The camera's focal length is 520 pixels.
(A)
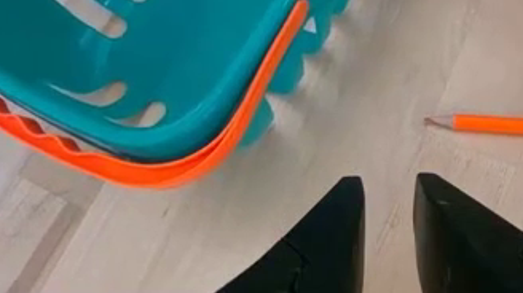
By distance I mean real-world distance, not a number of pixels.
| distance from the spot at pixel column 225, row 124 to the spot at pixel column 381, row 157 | 0.105m |
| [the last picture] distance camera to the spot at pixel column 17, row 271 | 0.282m |
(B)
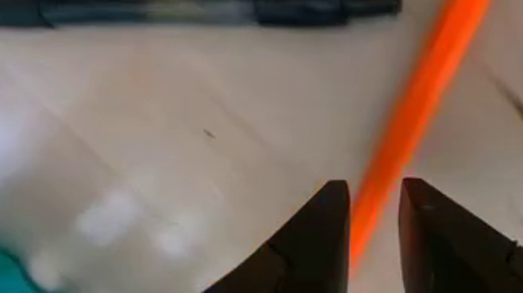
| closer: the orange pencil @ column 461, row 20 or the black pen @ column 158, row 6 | the orange pencil |
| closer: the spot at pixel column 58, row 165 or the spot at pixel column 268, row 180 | the spot at pixel column 268, row 180 |
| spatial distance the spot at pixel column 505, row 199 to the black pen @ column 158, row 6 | 0.090m |
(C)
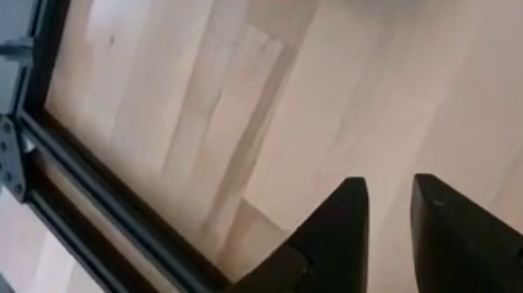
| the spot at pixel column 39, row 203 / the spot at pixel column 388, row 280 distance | 0.327m |
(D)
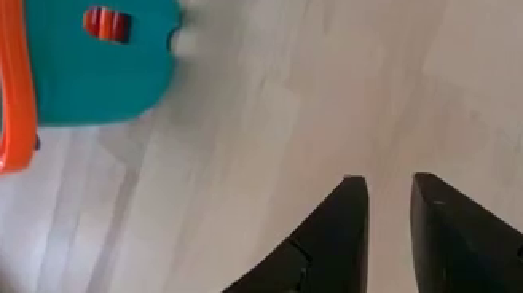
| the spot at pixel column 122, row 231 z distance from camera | 0.315m |
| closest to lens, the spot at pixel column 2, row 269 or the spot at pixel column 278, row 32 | the spot at pixel column 278, row 32 |
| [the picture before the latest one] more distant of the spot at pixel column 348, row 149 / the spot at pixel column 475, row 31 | the spot at pixel column 348, row 149 |
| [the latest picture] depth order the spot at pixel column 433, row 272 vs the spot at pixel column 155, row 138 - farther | the spot at pixel column 155, row 138 |
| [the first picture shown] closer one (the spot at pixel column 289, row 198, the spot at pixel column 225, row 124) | the spot at pixel column 225, row 124 |
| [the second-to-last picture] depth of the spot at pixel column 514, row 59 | 0.233m |
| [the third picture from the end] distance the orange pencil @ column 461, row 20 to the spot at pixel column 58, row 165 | 0.137m |
